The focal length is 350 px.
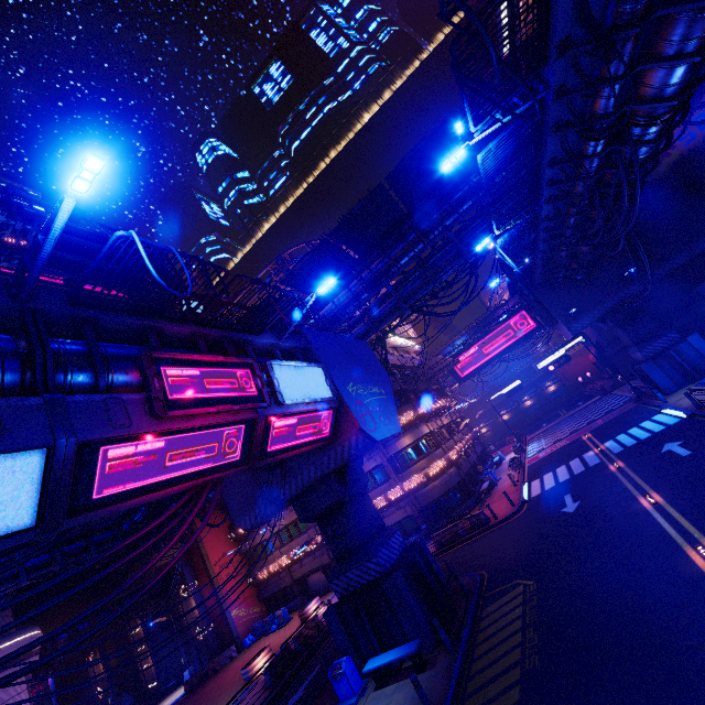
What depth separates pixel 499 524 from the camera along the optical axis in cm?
2225

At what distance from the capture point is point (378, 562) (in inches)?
578

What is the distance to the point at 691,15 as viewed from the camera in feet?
25.5

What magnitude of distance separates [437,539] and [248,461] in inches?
769

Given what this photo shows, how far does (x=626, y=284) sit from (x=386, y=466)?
23715 mm

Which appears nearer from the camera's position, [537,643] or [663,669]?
[663,669]

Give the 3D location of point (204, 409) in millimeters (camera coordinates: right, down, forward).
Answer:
(-3579, 1370, 8516)

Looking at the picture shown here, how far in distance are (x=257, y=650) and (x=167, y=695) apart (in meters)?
12.8

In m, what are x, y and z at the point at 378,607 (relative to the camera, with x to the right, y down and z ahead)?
(1.04, 10.24, 14.16)

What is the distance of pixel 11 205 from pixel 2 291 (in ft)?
36.9

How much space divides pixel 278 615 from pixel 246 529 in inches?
711

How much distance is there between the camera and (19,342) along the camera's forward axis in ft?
21.9

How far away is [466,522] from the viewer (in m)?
26.5

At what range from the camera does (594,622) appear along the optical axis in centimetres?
983

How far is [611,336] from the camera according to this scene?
43.8 metres

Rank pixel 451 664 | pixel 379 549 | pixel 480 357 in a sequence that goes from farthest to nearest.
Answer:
pixel 480 357 → pixel 379 549 → pixel 451 664

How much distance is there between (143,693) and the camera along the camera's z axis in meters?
36.2

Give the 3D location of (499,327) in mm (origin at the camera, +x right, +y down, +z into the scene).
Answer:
(20520, -3458, 49188)

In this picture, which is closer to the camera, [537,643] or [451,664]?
[537,643]

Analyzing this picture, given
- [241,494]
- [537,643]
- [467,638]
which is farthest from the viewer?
[241,494]

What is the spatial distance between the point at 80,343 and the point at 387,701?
1444cm

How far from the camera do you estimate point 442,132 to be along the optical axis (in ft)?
61.8

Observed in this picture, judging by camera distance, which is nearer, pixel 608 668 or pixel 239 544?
pixel 608 668
